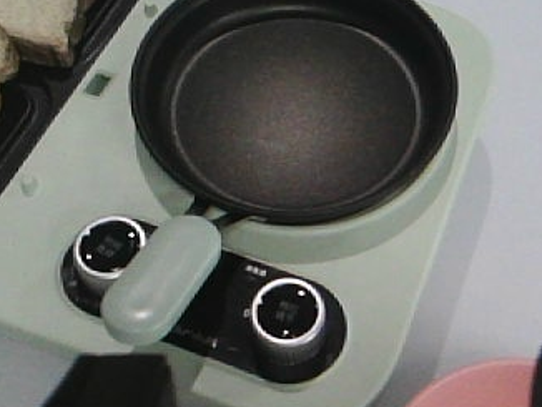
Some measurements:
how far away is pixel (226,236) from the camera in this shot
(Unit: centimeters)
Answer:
around 38.4 centimeters
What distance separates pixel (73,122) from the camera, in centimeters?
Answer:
around 42.4 centimeters
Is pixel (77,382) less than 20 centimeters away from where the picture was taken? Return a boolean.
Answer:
true
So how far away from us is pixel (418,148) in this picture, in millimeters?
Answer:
around 399 millimeters
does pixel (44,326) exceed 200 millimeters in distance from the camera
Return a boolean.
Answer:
true
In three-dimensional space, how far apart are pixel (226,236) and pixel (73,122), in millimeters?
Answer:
around 105 millimeters
